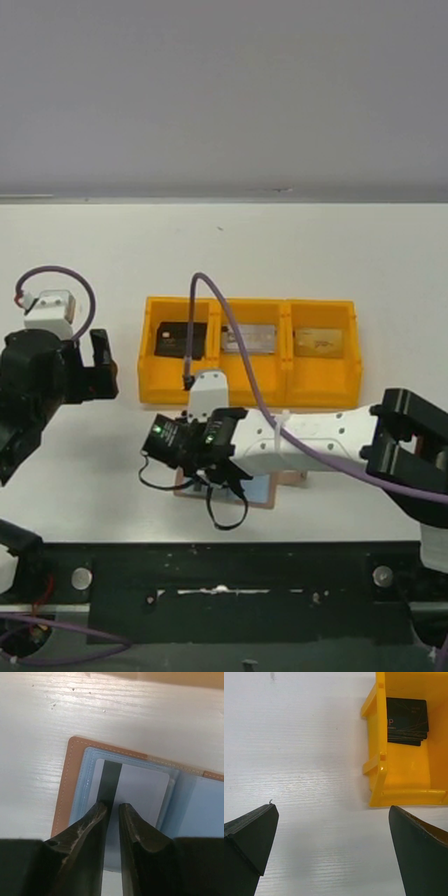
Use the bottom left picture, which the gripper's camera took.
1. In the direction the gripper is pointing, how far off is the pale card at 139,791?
1.3 centimetres
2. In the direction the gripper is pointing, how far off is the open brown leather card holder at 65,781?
1.9 centimetres
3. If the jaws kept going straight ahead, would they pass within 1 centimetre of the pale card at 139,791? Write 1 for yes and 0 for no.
0
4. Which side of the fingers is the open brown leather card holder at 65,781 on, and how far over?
left by 3.7 centimetres
